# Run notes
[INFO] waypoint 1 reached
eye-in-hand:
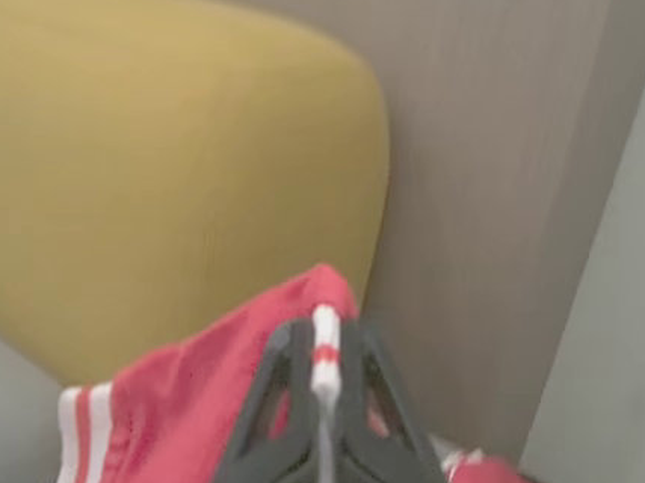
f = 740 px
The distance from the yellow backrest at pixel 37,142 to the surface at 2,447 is 0.286 m.
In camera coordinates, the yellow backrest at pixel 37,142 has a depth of 0.707 m.
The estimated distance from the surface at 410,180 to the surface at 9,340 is 0.477 m.
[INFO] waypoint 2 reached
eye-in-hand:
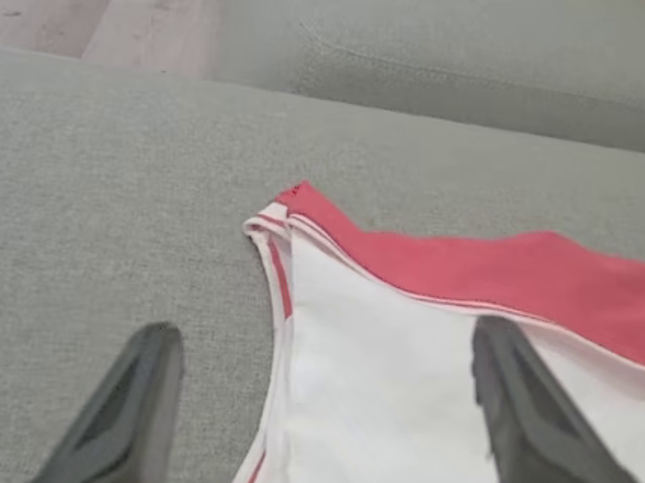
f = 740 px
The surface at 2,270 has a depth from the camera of 0.271 m.
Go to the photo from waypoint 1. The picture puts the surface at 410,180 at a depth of 0.834 m.
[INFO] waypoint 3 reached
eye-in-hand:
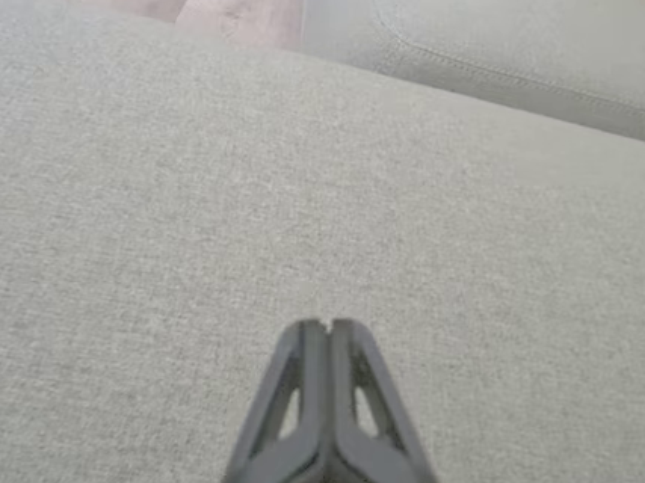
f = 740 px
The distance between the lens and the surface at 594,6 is 0.881 m.
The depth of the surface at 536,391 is 0.256 m.
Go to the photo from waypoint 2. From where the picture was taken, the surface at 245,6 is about 0.907 m away.
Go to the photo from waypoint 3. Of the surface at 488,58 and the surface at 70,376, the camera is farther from the surface at 488,58.
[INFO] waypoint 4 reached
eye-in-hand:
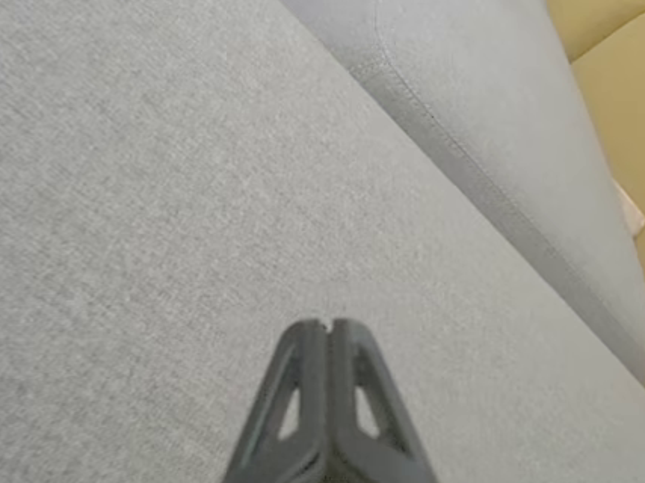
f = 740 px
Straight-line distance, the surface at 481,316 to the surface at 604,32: 1.573 m.
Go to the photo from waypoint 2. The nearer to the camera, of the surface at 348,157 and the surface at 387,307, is the surface at 387,307.
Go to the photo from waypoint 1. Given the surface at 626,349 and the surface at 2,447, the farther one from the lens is the surface at 626,349.
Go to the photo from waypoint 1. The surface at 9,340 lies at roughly 0.800 m from the camera.
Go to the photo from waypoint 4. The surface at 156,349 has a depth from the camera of 0.207 m.
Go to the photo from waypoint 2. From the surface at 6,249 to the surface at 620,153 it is 0.385 m.
